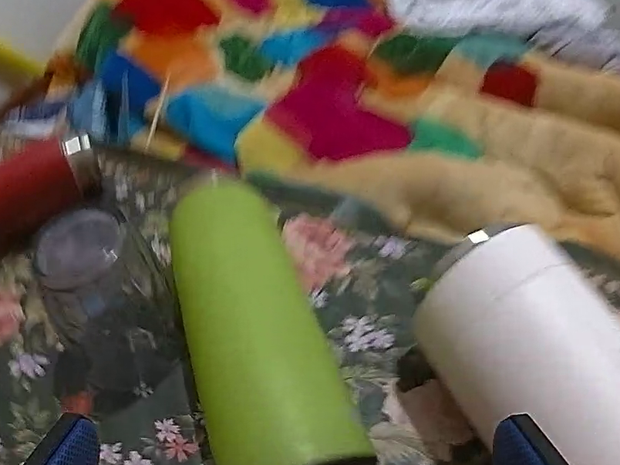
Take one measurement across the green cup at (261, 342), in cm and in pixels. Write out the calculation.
Actual span ≈ 6.2 cm
Endpoints: (191, 370), (319, 321)
Apparent span = √((319 − 191)² + (370 − 321)²) = 137 px
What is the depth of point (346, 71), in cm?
56.8
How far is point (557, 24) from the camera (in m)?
0.574
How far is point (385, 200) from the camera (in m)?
0.449
